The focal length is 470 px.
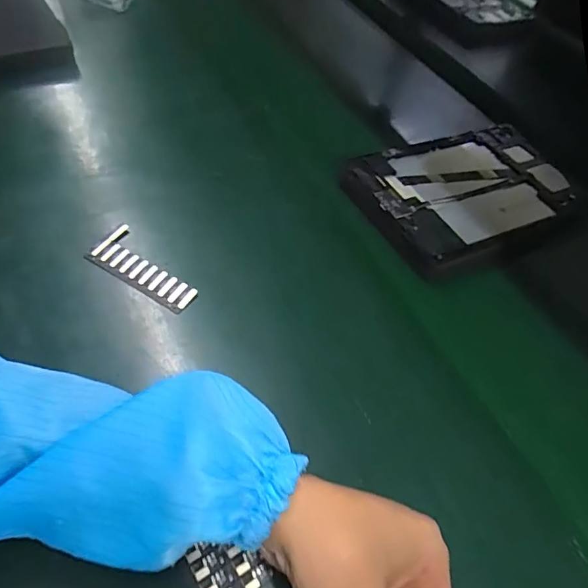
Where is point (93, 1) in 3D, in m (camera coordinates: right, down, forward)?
(-0.290, -0.423, 0.670)

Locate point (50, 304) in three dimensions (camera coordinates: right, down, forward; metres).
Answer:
(-0.186, 0.008, 0.355)

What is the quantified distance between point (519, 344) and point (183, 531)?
0.379m

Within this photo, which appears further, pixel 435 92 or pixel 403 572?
pixel 435 92

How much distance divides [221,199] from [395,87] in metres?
0.937

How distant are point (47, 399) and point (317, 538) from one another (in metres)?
0.143

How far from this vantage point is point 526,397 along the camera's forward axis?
46.0 centimetres

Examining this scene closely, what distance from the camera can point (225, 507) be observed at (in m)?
0.199

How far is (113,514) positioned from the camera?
0.200 meters

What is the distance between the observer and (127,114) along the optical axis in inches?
19.22

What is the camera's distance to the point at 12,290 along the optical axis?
0.362 m

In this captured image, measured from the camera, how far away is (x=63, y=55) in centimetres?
54.9

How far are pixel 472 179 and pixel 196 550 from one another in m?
0.414

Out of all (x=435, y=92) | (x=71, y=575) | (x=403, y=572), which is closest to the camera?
(x=403, y=572)

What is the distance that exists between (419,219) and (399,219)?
0.059 ft

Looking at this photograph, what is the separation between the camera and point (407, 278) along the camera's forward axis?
0.401 metres

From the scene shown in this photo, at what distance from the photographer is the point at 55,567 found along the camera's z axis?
0.250 metres

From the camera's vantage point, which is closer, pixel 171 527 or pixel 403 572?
pixel 171 527

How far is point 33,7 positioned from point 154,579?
2.341 feet

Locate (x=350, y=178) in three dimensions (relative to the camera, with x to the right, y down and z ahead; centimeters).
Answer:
(5.5, -11.3, 45.3)

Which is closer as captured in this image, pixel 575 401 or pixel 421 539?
pixel 421 539

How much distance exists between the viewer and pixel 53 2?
683 millimetres

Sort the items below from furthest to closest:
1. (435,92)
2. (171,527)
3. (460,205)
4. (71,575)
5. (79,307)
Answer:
(435,92), (460,205), (79,307), (71,575), (171,527)
